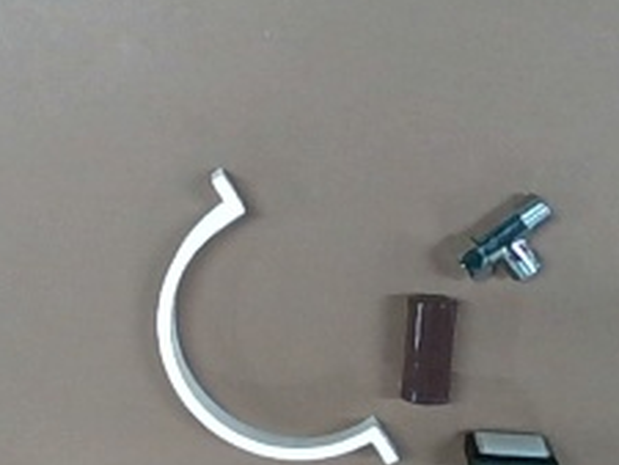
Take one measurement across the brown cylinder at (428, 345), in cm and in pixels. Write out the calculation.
Actual size ≈ 6.2 cm
Endpoints: (423, 403), (433, 296)
Apparent size = √((433 - 423)² + (403 - 296)²) = 107 px
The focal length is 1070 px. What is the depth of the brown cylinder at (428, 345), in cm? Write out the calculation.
Distance = focal length · actual size / apparent size = 1070 · 6.2 / 107 = 62.0 cm
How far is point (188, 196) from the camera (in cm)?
62.9
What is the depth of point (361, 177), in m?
0.62
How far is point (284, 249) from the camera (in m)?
0.63
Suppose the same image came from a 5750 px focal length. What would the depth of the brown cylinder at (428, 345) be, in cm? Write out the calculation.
Distance = focal length · actual size / apparent size = 5750 · 6.2 / 107 = 333.2 cm
